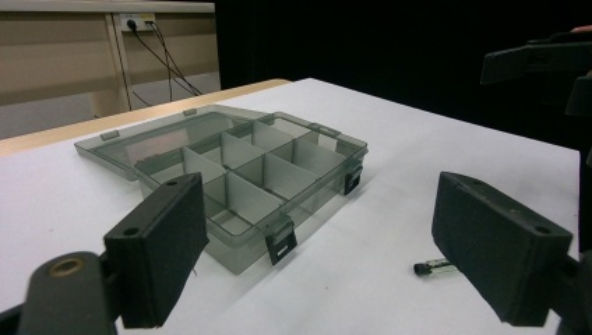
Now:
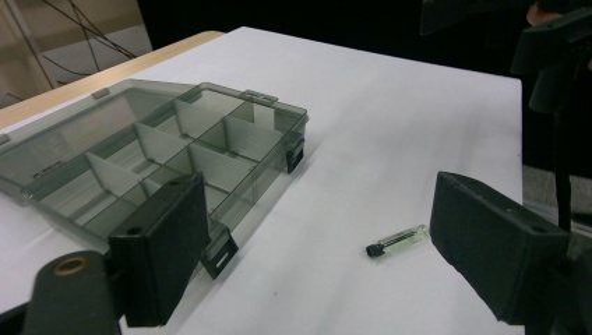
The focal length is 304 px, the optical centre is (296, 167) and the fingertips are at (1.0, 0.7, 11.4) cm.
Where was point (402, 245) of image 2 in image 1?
[449, 270]
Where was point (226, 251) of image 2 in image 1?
[286, 244]
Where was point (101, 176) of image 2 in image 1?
[189, 168]
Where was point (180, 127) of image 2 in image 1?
[255, 143]
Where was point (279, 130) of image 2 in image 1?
[343, 154]
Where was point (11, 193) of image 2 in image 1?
[119, 172]
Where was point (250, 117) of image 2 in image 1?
[314, 145]
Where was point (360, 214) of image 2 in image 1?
[409, 238]
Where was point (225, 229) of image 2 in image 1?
[290, 223]
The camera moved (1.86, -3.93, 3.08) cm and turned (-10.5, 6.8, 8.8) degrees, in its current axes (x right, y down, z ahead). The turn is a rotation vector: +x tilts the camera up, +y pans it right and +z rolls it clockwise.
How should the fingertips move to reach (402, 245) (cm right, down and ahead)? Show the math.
Same point in image 1: (449, 270)
Lens distortion: small
With the camera's turn undone = (449, 270) rotated by (10.5, -6.8, -8.8) degrees = (410, 188)
Shift in y = 188 − 245 = -57 px
Pixels from centre = 188 − 167 = 21 px
Depth = (focal length × move down − pixels from centre × move ahead) / shift = (304 × (-3.93) − 21 × 3.08) / (-57) = (-1194.72 − 64.68) / (-57) = -1259.4 / (-57) = 22.1 cm
Right of the camera = (x − centre x) × depth / focal length = (402 − 296) × 22.1 / 304 = 7.7 cm
Down from the camera = (y − centre y) × depth / focal length = (245 − 167) × 22.1 / 304 = 5.7 cm
From the fingertips = (right, down, depth) − fingertips = (7.7, 5.7, 22.1) − (1.0, 0.7, 11.4) = (6.7, 5.0, 10.7) cm
Would closing now pinch that exact spot? no
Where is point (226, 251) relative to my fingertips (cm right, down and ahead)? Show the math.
Same point in image 1: (286, 244)
Lens distortion: small
With the camera's turn undone = (286, 244) rotated by (10.5, -6.8, -8.8) degrees = (258, 191)
Shift in y = 191 − 251 = -60 px
Pixels from centre = 191 − 167 = 24 px
Depth = (focal length × move down − pixels from centre × move ahead) / shift = (304 × (-3.93) − 24 × 3.08) / (-60) = (-1194.72 − 73.92) / (-60) = -1268.64 / (-60) = 21.1 cm
Right of the camera = (x − centre x) × depth / focal length = (226 − 296) × 21.1 / 304 = -4.9 cm
Down from the camera = (y − centre y) × depth / focal length = (251 − 167) × 21.1 / 304 = 5.8 cm
From the fingertips = (right, down, depth) − fingertips = (-4.9, 5.8, 21.1) − (1.0, 0.7, 11.4) = (-5.9, 5.1, 9.7) cm
Would closing now pinch that exact spot? no
